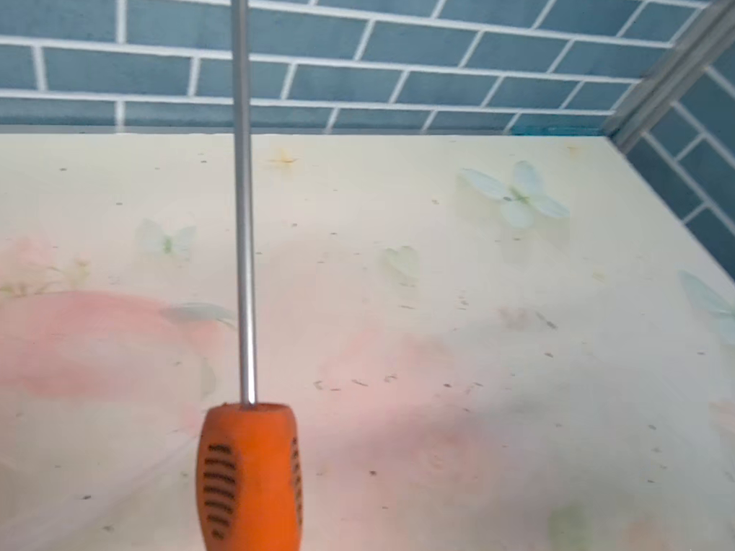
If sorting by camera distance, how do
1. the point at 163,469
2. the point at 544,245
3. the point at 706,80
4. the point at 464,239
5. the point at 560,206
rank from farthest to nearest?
the point at 706,80, the point at 560,206, the point at 544,245, the point at 464,239, the point at 163,469

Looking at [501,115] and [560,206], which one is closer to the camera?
[560,206]

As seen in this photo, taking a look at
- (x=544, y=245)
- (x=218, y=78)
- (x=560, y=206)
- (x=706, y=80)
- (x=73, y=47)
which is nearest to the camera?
(x=73, y=47)

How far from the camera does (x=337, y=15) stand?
1.492ft

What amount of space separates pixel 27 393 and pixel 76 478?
5.6 cm

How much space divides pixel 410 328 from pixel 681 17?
50.9cm

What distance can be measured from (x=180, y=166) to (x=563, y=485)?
0.36 meters

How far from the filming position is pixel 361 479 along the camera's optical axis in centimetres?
29.6

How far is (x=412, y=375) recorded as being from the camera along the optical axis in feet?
1.19

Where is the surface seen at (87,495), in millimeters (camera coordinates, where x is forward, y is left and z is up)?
(219, 145, -107)

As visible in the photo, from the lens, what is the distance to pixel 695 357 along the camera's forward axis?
522 millimetres

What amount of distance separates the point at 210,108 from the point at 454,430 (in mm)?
334

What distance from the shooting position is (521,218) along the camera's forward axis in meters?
0.55

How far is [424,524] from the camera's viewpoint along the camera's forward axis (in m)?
0.30

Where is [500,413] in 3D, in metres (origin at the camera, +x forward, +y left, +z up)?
(0.379, -0.092, -0.097)

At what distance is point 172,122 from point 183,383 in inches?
10.26

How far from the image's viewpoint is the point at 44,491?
0.689 feet

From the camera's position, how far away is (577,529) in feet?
1.14

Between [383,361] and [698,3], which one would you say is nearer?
[383,361]

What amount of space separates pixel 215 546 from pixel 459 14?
53.5 cm

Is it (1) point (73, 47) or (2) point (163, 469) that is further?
(1) point (73, 47)

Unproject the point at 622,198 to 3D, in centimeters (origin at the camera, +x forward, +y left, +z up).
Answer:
(65.6, -28.0, 7.6)

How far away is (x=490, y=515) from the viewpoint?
323 mm
